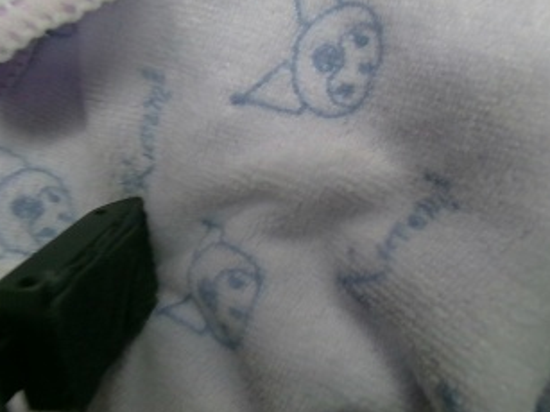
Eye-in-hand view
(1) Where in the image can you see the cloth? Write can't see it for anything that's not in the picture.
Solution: (344, 215)
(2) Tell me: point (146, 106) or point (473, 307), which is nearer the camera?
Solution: point (473, 307)
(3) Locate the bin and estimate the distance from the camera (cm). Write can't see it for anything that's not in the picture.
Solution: can't see it
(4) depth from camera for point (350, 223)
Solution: roughly 6.1cm
